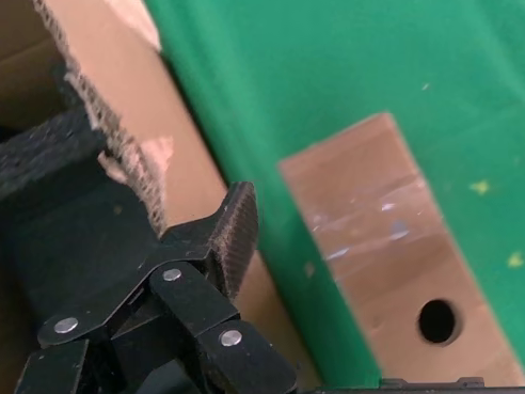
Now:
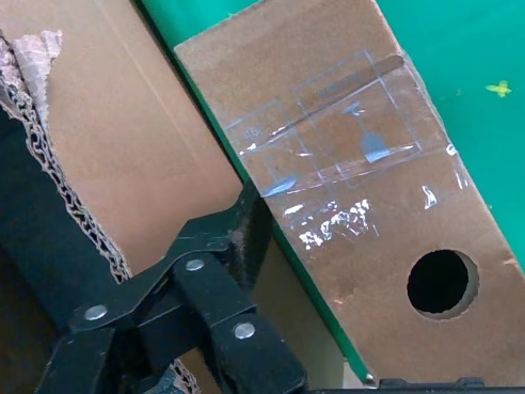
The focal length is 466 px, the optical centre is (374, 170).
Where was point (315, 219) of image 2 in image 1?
[357, 274]
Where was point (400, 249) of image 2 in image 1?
[415, 300]
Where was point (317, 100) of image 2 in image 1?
[365, 199]
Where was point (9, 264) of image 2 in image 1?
[32, 326]
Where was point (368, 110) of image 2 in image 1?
[395, 206]
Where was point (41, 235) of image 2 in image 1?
[66, 300]
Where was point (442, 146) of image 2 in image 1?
[444, 231]
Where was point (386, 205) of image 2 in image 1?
[407, 269]
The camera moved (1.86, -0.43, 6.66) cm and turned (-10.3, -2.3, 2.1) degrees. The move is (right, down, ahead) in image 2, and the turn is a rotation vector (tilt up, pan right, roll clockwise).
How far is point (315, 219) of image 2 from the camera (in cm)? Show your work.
Match in image 1: (357, 274)
Lens distortion: small
Corrected for the turn = (357, 274) rotated by (10.3, 2.3, -2.1) degrees = (378, 189)
Disparity in x = 378 − 315 = 63 px
Pixels from centre = 378 − 374 = 4 px
Depth = (focal length × move right − pixels from centre × move ahead) / disparity = (466 × 1.86 − 4 × 6.66) / 63 = (866.76 − 26.64) / 63 = 840.12 / 63 = 13.3 cm
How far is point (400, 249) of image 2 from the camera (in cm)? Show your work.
Match in image 1: (415, 300)
Lens distortion: small
Corrected for the turn = (415, 300) rotated by (10.3, 2.3, -2.1) degrees = (435, 212)
Disparity in y = 212 − 249 = -37 px
Pixels from centre = 212 − 170 = 42 px
Depth = (focal length × move down − pixels from centre × move ahead) / disparity = (466 × (-0.43) − 42 × 6.66) / (-37) = (-200.38 − 279.72) / (-37) = -480.1 / (-37) = 13.0 cm
